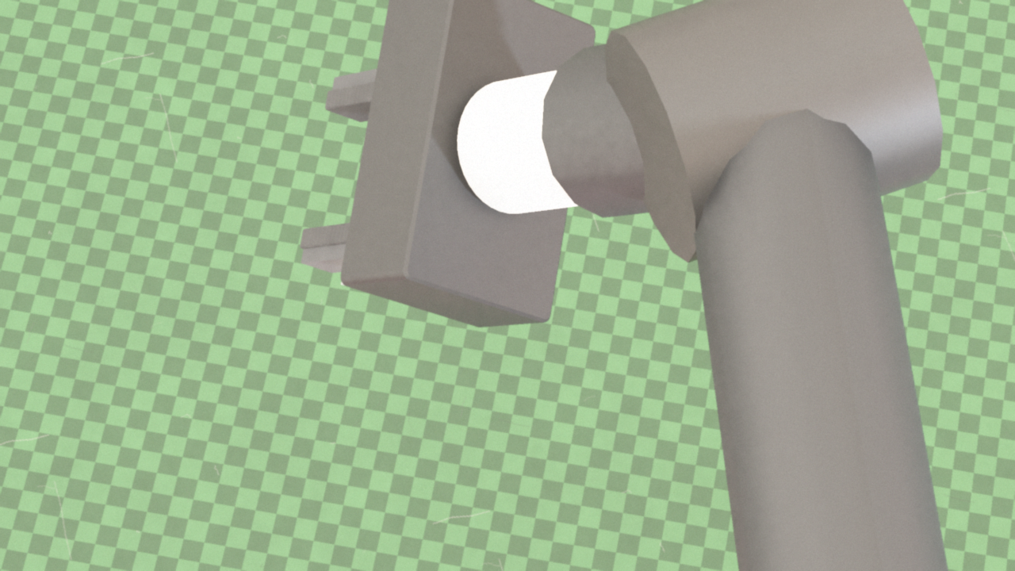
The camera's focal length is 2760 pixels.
Of the two, the spot at column 576, row 330 and the spot at column 461, row 82, the farther is the spot at column 576, row 330.
Of the two, the spot at column 377, row 40 and the spot at column 474, row 214, the farther is the spot at column 377, row 40.
Of the two, the spot at column 917, row 270 and the spot at column 553, row 37, the farther is the spot at column 917, row 270.
